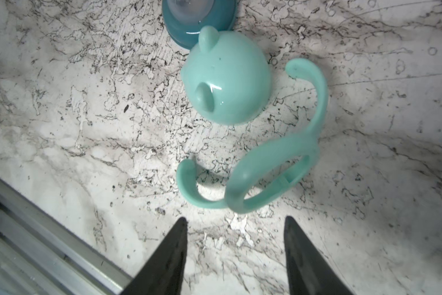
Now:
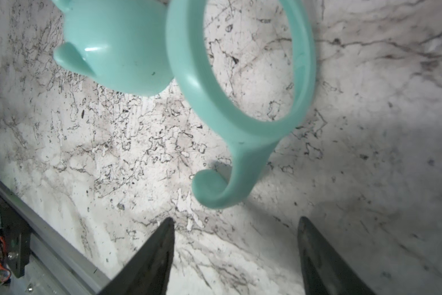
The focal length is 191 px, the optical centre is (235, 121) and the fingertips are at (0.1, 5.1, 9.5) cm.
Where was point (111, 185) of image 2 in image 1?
[151, 188]
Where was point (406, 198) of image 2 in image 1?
[407, 255]
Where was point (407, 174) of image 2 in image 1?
[412, 241]
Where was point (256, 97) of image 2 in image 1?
[327, 162]
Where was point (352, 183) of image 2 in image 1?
[379, 239]
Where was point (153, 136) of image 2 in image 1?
[218, 160]
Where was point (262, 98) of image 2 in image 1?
[331, 165]
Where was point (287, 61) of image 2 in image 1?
[357, 148]
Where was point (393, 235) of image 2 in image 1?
[395, 274]
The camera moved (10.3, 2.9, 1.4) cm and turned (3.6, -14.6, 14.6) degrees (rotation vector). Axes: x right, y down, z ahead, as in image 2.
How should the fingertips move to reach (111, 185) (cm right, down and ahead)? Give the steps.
In image 1: (151, 188)
Lens distortion: small
Without the rotation = (151, 188) rotated by (-3.6, 14.6, -14.6) degrees = (222, 209)
Parallax in x = 222 - 111 = 111 px
Pixels from centre = 222 - 235 = -13 px
Depth = (focal length × move right - pixels from centre × move ahead) / parallax = (191 × 10.3 - (-13) × 1.4) / 111 = (1967.3 - (-18.2)) / 111 = 1985.5 / 111 = 17.9 cm
Right of the camera ≈ -11.7 cm
Down from the camera ≈ 5.6 cm
From the fingertips = (right, down, depth) - fingertips = (-11.7, 5.6, 17.9) - (0.1, 5.1, 9.5) = (-11.8, 0.5, 8.4) cm
Would closing now pinch that exact spot? no
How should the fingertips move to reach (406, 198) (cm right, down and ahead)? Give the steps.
In image 1: (407, 255)
Lens distortion: small
Without the rotation = (407, 255) rotated by (-3.6, 14.6, -14.6) degrees = (590, 254)
Parallax in x = 590 - 406 = 184 px
Pixels from centre = 590 - 235 = 355 px
Depth = (focal length × move right - pixels from centre × move ahead) / parallax = (191 × 10.3 - 355 × 1.4) / 184 = (1967.3 - 497) / 184 = 1470.3 / 184 = 8.0 cm
Right of the camera ≈ 7.2 cm
Down from the camera ≈ 3.0 cm
From the fingertips = (right, down, depth) - fingertips = (7.2, 3.0, 8.0) - (0.1, 5.1, 9.5) = (7.1, -2.1, -1.5) cm
Would closing now pinch that exact spot? no
